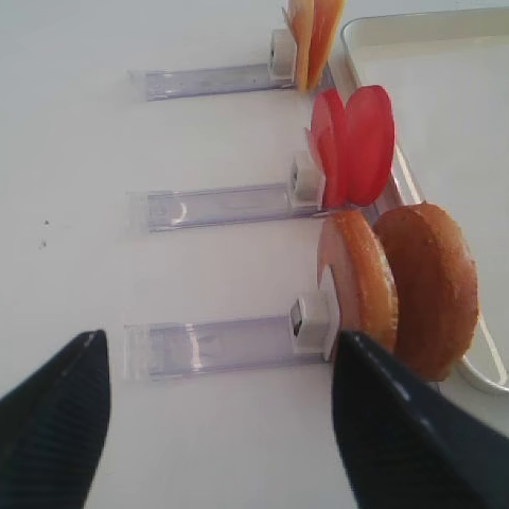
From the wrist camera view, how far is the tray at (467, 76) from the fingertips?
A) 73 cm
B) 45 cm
B
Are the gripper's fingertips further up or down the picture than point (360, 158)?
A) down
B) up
A
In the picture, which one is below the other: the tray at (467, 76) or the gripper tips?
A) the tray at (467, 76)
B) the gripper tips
B
